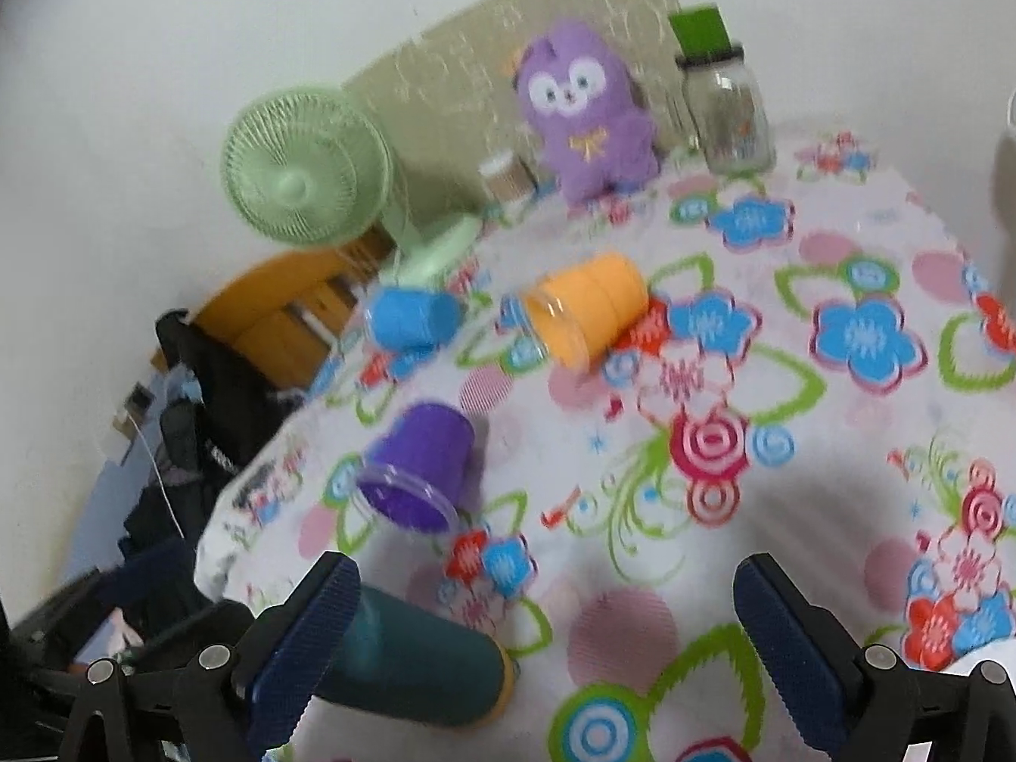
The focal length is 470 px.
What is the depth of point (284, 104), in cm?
34.3
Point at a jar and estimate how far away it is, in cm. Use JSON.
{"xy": [723, 101], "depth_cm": 34.7}
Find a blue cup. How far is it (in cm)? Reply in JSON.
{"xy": [404, 316], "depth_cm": 42.5}
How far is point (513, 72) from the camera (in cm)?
44.0
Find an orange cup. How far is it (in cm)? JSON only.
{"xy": [580, 309], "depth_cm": 29.6}
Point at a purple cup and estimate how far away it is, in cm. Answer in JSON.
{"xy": [412, 477], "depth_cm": 26.2}
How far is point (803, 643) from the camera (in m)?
0.072
